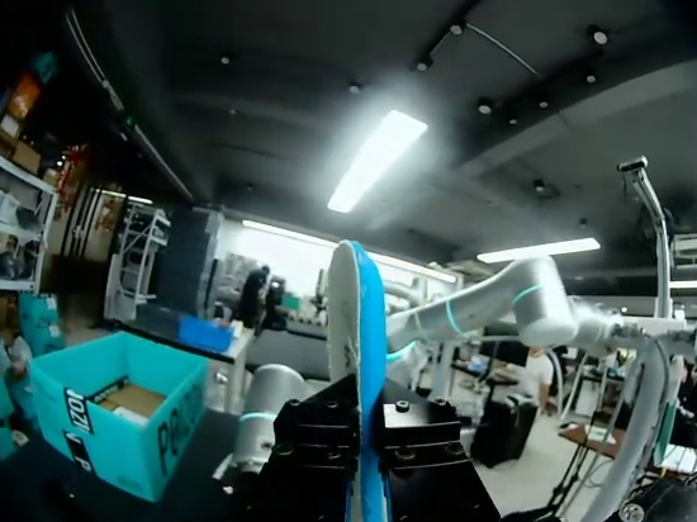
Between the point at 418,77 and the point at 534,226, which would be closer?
the point at 418,77

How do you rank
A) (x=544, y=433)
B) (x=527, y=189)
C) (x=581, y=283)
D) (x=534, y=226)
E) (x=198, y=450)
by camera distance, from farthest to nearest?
(x=581, y=283) > (x=534, y=226) > (x=527, y=189) > (x=544, y=433) > (x=198, y=450)

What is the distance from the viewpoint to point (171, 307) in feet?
5.140

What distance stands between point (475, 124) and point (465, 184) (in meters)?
0.939

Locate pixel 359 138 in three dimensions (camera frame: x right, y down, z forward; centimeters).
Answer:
(10.0, -132.6, 269.0)

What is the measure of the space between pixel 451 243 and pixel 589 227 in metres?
2.606

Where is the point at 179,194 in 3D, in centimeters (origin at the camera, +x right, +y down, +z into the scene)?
(-317.4, -129.9, 419.9)

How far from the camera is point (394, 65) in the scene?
1.688 metres

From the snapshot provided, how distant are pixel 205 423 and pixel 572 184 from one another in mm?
3609

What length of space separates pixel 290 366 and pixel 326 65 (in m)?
2.268

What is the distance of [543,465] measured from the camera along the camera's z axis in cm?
130.2

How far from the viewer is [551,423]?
2.201 metres

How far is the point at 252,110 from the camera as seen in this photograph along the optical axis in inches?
97.18

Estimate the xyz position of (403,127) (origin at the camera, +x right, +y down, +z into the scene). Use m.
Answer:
(0.364, -0.932, 1.665)

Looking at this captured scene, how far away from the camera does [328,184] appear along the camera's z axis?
3775mm

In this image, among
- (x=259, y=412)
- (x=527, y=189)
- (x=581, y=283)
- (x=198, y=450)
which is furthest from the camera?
(x=581, y=283)

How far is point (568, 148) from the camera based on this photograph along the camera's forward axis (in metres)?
1.758

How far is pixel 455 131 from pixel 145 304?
2.933 metres

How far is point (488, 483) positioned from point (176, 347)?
2237mm

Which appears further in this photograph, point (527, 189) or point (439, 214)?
point (439, 214)

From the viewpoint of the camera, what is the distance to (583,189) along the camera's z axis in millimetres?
2138

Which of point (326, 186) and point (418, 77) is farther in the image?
point (326, 186)

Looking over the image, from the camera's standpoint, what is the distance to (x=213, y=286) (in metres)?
1.804
